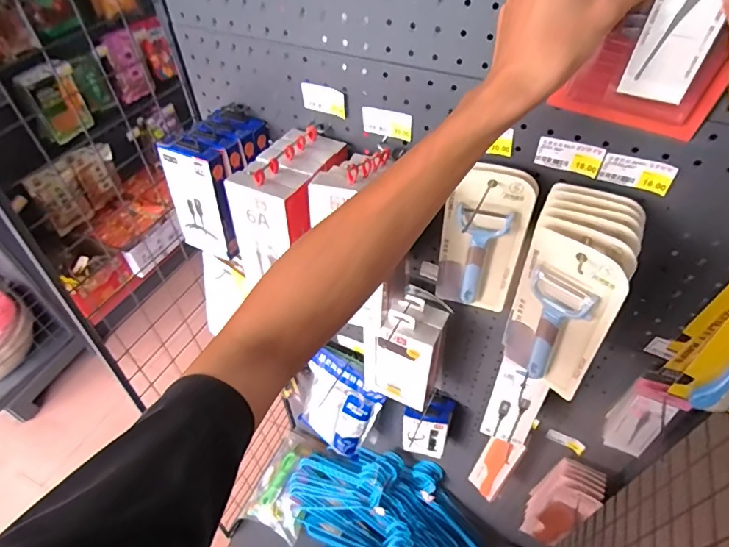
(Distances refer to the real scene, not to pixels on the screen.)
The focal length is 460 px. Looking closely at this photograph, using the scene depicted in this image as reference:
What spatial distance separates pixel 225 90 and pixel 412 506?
1056 millimetres

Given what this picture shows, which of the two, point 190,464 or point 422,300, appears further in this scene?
point 422,300

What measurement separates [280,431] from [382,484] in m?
0.38

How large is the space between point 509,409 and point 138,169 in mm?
1957

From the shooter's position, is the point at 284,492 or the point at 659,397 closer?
the point at 659,397

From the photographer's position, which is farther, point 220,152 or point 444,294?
point 444,294

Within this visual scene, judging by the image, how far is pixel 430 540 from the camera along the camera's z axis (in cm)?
114.4

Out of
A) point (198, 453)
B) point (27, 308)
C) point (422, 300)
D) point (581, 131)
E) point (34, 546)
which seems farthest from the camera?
point (27, 308)

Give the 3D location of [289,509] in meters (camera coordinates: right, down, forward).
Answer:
(-0.205, 0.642, 1.235)

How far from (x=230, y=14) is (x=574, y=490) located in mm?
849

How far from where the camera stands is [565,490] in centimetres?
75.8

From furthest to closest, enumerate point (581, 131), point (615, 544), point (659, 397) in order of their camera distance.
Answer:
point (615, 544) > point (659, 397) > point (581, 131)

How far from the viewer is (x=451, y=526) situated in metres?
1.17

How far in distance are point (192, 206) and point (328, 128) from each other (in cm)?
20.6

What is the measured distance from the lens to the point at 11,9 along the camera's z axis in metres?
1.40

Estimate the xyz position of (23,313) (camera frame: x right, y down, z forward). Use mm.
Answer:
(-1199, 140, 1586)

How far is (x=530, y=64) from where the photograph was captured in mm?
288

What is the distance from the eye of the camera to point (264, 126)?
23.91 inches

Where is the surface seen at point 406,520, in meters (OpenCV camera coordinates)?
(0.107, 0.627, 1.157)

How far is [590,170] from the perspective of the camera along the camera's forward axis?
17.48 inches

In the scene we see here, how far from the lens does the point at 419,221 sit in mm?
321

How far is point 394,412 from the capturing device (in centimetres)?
105.5

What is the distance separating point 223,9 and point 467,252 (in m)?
0.39
